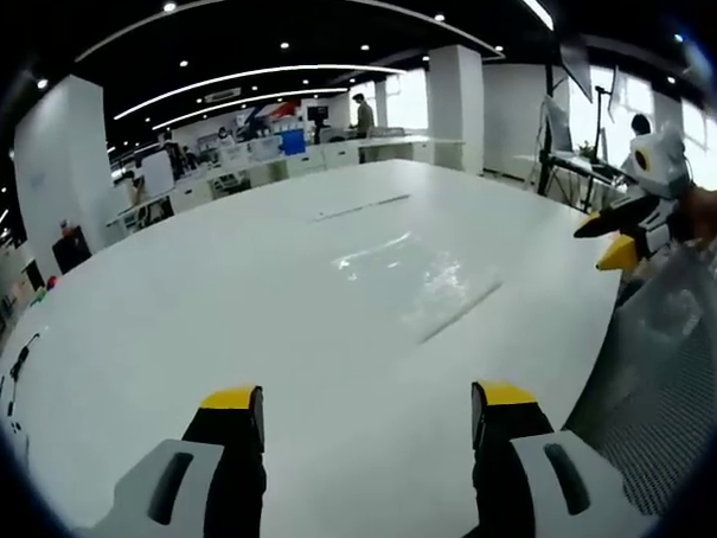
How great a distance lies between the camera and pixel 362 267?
387mm

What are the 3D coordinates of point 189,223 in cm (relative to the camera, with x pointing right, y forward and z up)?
(-59.2, 72.4, 16.1)

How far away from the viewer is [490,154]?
4.369 meters

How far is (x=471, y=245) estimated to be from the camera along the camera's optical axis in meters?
0.421

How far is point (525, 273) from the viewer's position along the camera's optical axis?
1.106ft

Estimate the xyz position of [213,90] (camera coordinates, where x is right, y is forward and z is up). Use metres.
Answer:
(-3.344, 3.960, 4.112)

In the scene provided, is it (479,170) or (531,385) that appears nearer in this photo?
(531,385)

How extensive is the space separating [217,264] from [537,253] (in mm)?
617

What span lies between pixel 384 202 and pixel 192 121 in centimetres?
681.9

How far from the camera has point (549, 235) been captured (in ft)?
1.464

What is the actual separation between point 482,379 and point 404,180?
78.6cm

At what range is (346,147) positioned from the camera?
2501mm

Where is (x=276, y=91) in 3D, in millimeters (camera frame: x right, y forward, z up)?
(-2182, 5187, 4693)

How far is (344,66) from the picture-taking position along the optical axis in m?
4.450

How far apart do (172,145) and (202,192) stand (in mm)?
1874

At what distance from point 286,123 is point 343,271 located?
657.5 centimetres

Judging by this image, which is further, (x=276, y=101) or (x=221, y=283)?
(x=276, y=101)

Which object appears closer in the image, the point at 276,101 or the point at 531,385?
the point at 531,385

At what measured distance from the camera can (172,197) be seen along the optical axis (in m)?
1.683

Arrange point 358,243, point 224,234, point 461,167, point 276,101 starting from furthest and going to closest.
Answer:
point 276,101
point 461,167
point 224,234
point 358,243

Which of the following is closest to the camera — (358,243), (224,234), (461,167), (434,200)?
(358,243)

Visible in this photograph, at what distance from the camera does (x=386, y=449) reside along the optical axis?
16.0 cm

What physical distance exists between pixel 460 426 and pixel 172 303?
0.444m
